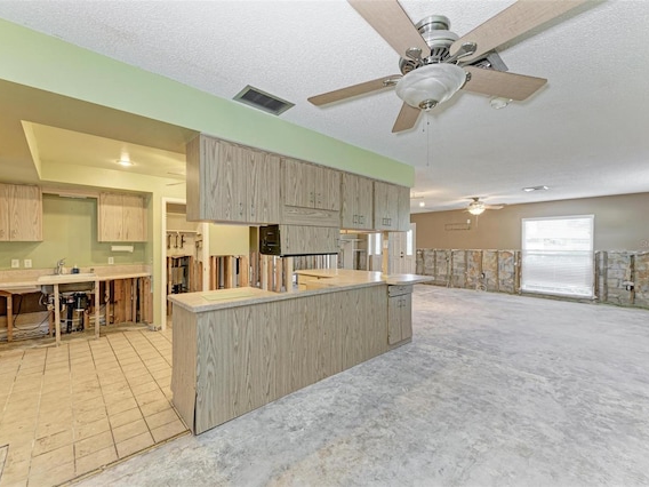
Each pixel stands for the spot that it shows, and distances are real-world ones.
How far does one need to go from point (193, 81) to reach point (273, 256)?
62.3 inches

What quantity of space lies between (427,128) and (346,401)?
2807 millimetres

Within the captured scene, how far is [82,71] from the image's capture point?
1.73 meters

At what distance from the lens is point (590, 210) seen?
7.56m

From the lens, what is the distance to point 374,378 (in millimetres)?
3051

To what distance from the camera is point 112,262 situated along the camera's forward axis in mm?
4925

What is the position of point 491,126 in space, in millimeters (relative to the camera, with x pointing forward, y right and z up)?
(3015, 1703, 1195)

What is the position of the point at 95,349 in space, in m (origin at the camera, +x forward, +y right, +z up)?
(3.77, -3.07, -1.42)

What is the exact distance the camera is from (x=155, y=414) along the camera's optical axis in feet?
7.69

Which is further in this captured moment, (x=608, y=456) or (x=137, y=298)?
(x=137, y=298)

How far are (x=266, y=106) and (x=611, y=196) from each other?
29.0 ft

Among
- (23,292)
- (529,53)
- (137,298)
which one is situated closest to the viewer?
(529,53)

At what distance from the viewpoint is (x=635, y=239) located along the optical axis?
6.99 meters

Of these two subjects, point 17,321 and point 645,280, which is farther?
point 645,280

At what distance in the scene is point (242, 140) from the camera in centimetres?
247

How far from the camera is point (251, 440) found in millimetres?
2061

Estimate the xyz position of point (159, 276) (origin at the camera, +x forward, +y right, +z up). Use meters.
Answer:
(4.69, -2.74, -0.54)

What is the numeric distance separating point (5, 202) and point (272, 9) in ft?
15.9

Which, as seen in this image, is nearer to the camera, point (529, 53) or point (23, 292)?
point (529, 53)

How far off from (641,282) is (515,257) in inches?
96.7

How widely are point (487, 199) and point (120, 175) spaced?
27.1 feet

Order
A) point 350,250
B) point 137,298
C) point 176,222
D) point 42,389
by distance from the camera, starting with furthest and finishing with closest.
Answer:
1. point 350,250
2. point 176,222
3. point 137,298
4. point 42,389

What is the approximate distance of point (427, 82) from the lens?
1442mm
